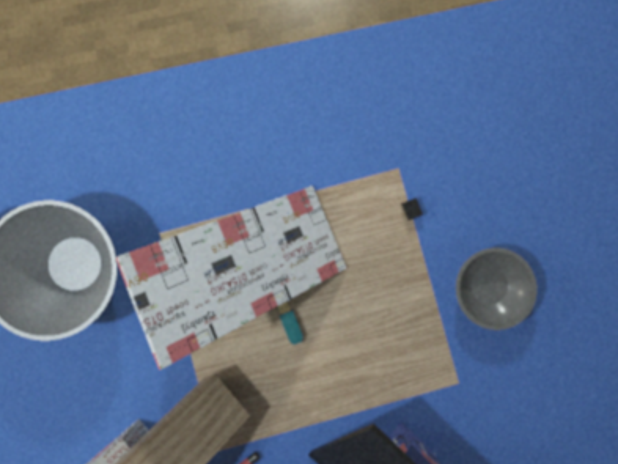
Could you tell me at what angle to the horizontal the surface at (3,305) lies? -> 67°
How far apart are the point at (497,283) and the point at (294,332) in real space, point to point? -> 0.248 meters
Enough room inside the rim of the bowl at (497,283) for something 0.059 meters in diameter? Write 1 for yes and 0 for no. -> 1
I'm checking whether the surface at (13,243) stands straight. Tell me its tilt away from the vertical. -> 29°
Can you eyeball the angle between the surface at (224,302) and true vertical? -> 49°
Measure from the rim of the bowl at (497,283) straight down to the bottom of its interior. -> 0.023 meters
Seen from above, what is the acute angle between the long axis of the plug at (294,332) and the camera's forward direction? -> 24°
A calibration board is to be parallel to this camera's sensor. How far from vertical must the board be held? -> 88°
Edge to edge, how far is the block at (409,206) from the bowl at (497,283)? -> 0.071 meters
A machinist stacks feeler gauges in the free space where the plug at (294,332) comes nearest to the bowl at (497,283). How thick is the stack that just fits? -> 0.184 meters
